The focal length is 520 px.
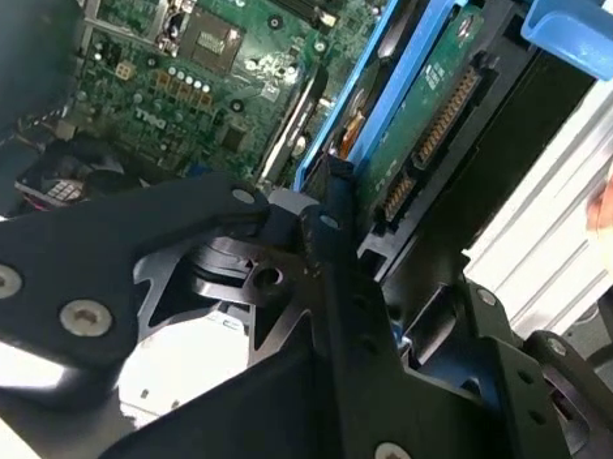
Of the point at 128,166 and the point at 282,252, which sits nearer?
the point at 282,252

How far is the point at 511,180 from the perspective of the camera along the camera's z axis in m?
0.11

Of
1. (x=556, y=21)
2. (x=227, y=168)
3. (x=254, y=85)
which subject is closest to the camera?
(x=556, y=21)

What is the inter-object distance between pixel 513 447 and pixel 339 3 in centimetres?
36.0

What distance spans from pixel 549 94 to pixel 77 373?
0.322ft

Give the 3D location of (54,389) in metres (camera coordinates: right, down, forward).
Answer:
(-0.031, 0.020, 0.065)

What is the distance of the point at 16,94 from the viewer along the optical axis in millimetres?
373

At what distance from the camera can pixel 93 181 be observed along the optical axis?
0.37m

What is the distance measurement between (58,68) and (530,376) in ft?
1.41

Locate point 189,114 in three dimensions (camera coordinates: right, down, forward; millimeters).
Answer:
(-97, -97, 446)

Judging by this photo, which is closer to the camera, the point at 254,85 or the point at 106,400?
the point at 106,400

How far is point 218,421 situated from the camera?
0.218 ft

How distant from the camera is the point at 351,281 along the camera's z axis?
9.4 cm

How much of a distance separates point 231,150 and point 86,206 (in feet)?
1.23

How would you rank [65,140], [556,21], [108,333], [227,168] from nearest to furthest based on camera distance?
[108,333], [556,21], [65,140], [227,168]

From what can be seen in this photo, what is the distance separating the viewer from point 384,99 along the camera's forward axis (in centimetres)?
15.5

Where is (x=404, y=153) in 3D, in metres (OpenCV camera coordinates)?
(0.024, -0.018, 0.124)

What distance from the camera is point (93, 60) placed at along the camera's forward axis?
1.412ft

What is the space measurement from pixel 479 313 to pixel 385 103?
0.07 m

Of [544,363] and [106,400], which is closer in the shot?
[106,400]

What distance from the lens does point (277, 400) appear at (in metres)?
0.07

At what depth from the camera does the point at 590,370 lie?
0.362 ft
